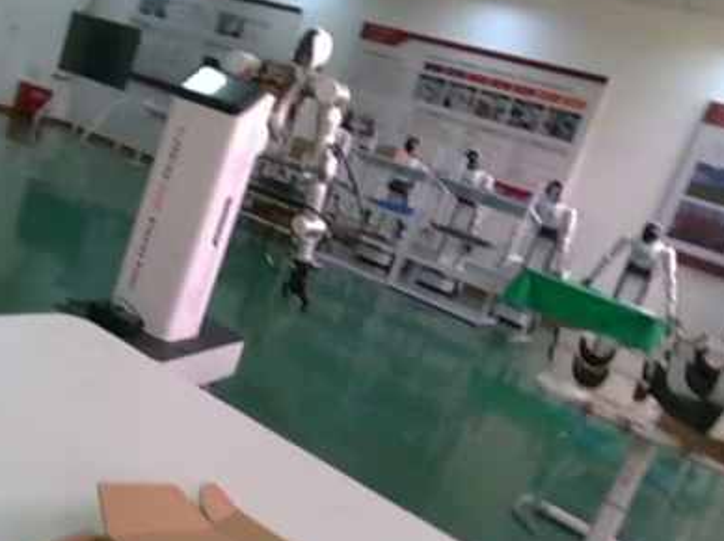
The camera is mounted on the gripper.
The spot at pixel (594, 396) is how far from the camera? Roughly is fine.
Roughly 162 centimetres.
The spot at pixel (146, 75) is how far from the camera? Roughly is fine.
Roughly 494 centimetres.
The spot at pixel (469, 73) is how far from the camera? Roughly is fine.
Roughly 487 centimetres.
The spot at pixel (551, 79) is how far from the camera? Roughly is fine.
Roughly 472 centimetres.
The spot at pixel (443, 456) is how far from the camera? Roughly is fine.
Roughly 266 centimetres.
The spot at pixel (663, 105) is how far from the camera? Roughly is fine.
Roughly 447 centimetres.
